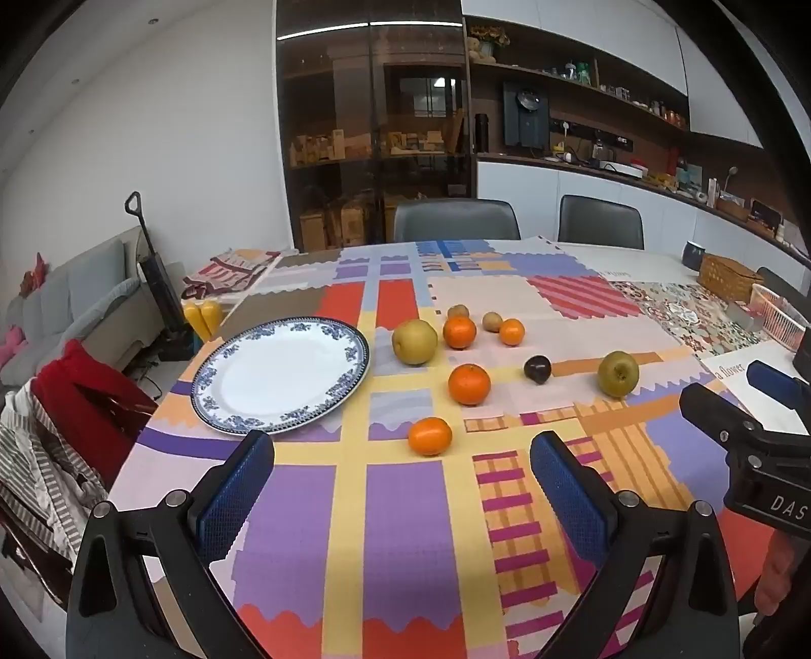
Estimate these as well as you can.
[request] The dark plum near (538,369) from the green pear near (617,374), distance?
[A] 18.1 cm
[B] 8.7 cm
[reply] [B] 8.7 cm
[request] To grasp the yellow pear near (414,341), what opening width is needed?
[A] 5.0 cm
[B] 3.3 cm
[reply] [A] 5.0 cm
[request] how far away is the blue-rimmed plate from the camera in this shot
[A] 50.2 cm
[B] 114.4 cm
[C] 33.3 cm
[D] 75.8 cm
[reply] [C] 33.3 cm
